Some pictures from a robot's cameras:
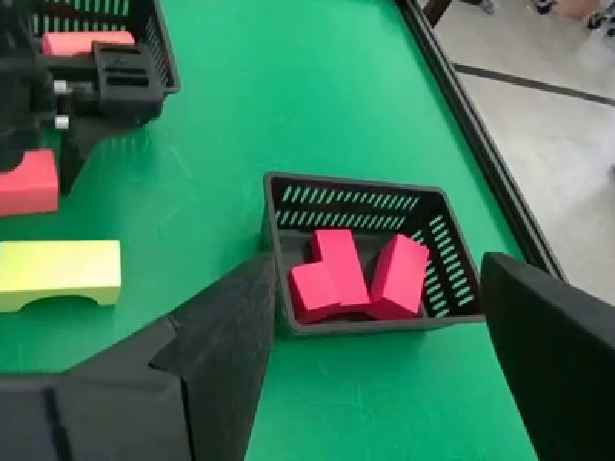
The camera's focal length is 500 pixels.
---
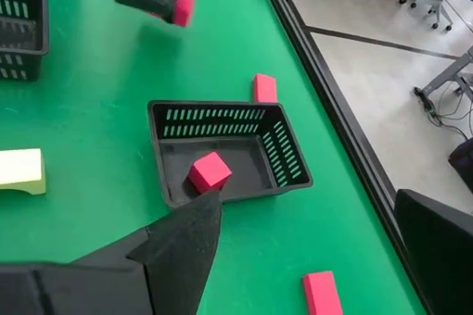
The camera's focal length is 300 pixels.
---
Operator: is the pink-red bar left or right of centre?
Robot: right
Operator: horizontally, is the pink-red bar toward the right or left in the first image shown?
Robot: left
